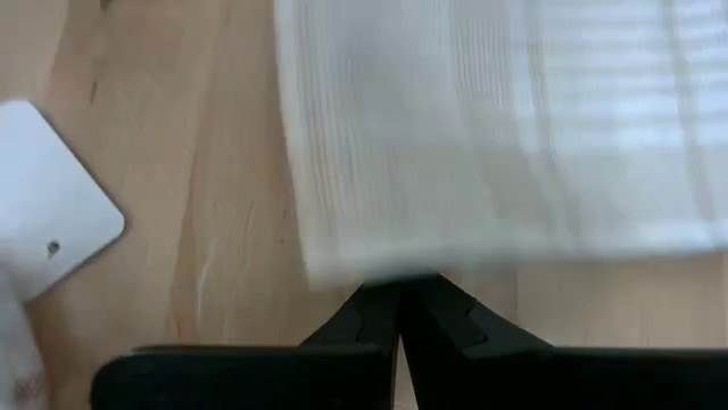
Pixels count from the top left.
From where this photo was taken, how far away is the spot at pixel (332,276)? 10.1 cm
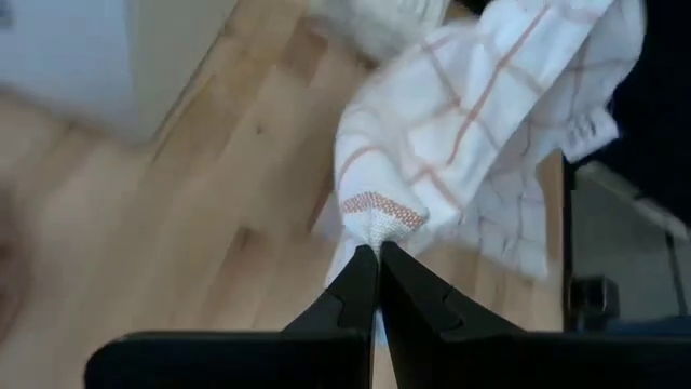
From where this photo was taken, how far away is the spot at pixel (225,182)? 32.1 cm
